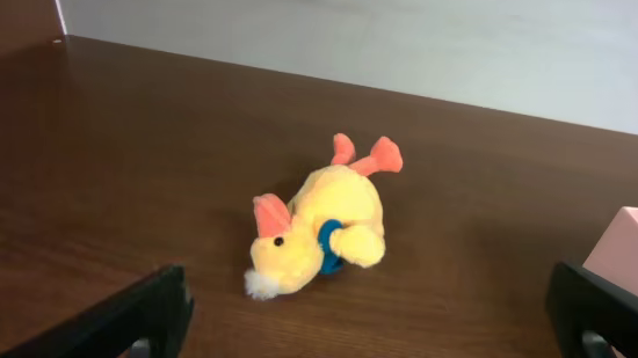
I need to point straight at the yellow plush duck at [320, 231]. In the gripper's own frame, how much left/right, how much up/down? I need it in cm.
3.7 cm to the left; 9.8 cm down
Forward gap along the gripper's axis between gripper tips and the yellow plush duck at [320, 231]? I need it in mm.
145 mm
